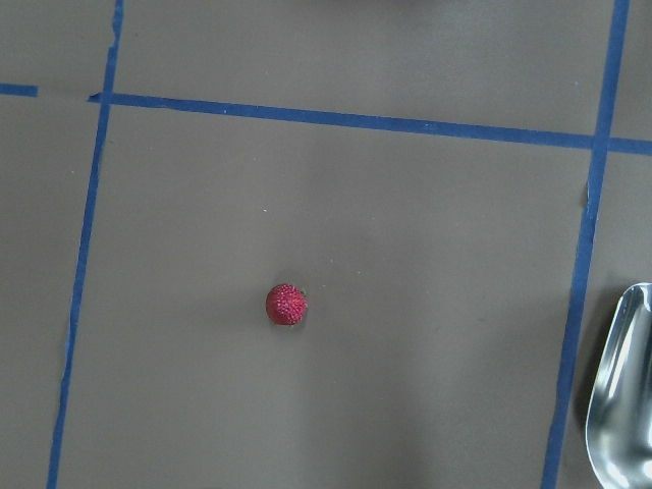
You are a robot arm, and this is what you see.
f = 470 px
Relative to the camera, the metal scoop located at (621, 397) sits at a depth of 31.9 cm.
Width-wise, the strawberry located at (287, 304) comes in at 3.2 cm.
Straight-line distance, the strawberry located at (287, 304) to the metal scoop located at (621, 397): 24.0 cm.
The camera is separated from the strawberry located at (287, 304) by 35.2 cm.
